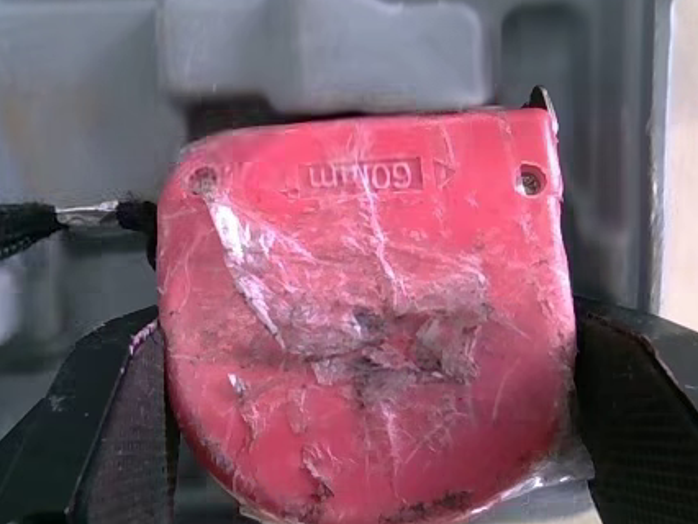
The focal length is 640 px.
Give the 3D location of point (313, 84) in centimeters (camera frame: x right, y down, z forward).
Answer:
(-0.5, -2.4, 8.8)

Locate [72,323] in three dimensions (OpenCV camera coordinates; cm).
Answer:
(-4.6, 1.0, 10.4)

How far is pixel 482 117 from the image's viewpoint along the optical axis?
9.0cm

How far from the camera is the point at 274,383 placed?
82 millimetres

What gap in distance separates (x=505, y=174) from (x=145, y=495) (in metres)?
0.062

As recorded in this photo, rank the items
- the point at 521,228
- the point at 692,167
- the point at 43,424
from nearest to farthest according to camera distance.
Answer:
1. the point at 43,424
2. the point at 521,228
3. the point at 692,167

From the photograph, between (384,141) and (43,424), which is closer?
(43,424)

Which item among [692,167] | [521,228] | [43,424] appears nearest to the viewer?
[43,424]

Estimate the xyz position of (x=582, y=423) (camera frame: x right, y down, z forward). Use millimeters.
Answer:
(32, 22, 91)

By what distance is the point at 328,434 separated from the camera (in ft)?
0.266

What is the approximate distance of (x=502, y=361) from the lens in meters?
0.083

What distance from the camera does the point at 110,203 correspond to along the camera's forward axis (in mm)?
99

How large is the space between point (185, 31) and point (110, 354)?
4.8 centimetres

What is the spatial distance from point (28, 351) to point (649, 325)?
9.4 centimetres

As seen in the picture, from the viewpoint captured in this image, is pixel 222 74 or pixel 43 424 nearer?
pixel 43 424

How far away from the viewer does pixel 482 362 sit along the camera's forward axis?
0.083 metres

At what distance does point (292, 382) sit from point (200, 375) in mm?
12

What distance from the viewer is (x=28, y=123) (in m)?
0.099

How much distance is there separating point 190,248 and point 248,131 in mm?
19

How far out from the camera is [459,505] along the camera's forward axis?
0.081m

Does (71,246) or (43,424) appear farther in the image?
(71,246)

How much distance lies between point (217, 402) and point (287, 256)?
21mm

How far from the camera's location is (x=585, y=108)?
101 millimetres
